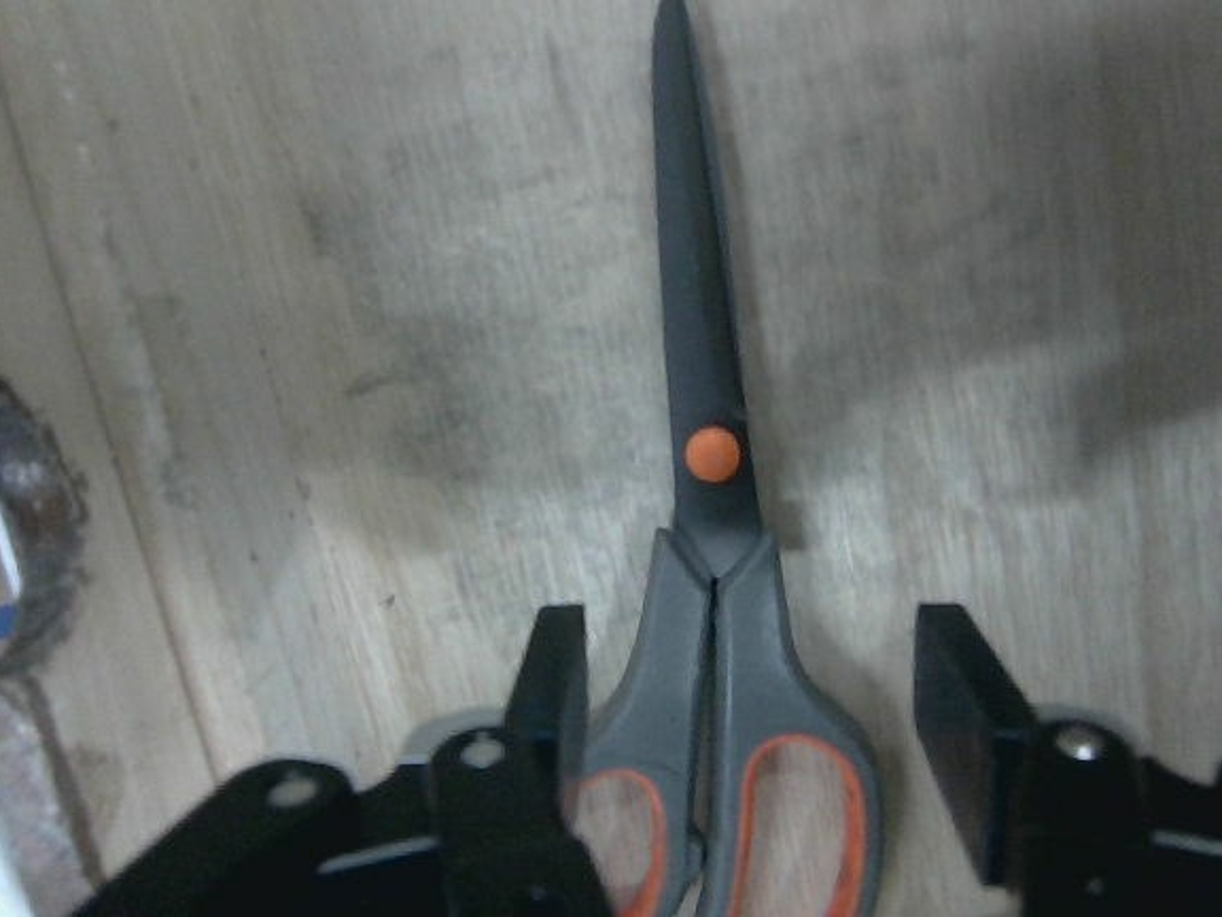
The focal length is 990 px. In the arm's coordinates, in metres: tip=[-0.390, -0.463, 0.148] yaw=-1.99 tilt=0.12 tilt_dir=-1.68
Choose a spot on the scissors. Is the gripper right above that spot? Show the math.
Scissors: at (707, 535)
Spot straight below the gripper: (735, 593)
Error right in the picture ≈ -0.004 m
Error up in the picture ≈ 0.010 m
Picture right, in the arm's axes = (cos(yaw), sin(yaw)) = (cos(-1.99), sin(-1.99)) = (-0.407, -0.913)
Picture up, in the arm's axes = (-sin(yaw), cos(yaw)) = (0.913, -0.407)
Move = error right · picture right + error up · picture up = -0.004 · (-0.407, -0.913) + 0.010 · (0.913, -0.407) = (0.011, 0.000) m
New position = tip + move = (-0.390, -0.463) + (0.011, 0.000) = (-0.379, -0.463) m
Length of the move = √(0.011² + 0.000²) = 0.011 m
Lined up (within 0.02 m)? 0.011 < 0.02, so yes
